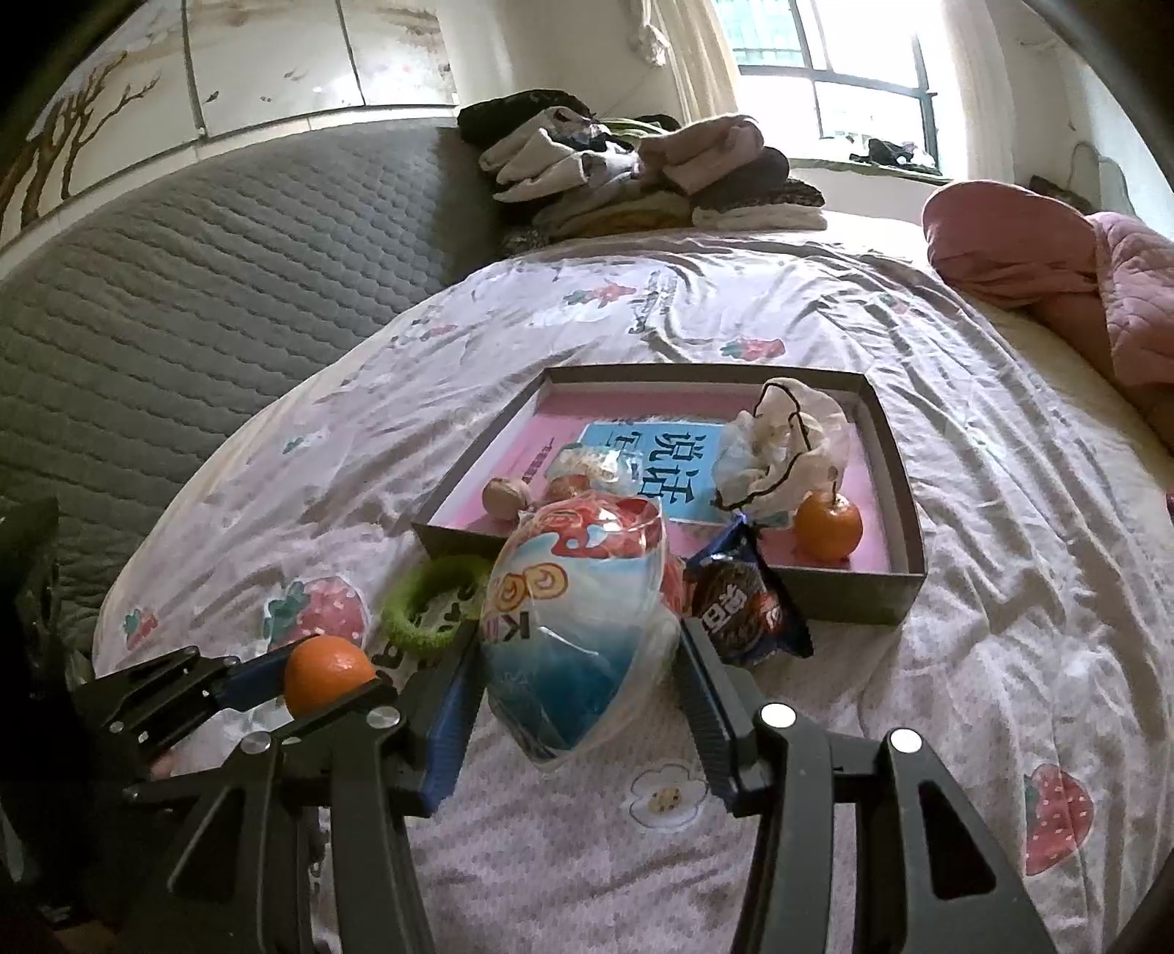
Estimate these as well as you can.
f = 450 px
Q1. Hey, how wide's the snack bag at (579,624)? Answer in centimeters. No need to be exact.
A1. 4 centimeters

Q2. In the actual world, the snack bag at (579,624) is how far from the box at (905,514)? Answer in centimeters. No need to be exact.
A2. 22 centimeters

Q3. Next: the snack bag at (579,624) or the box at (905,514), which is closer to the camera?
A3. the snack bag

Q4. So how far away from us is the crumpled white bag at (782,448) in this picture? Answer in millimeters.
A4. 252 millimeters

